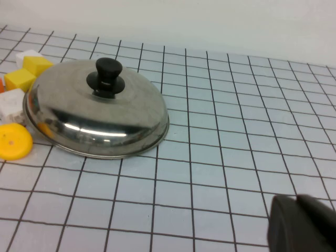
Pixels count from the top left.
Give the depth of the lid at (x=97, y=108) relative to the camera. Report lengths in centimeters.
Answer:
43.2
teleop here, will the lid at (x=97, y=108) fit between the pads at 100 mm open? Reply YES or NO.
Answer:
NO.
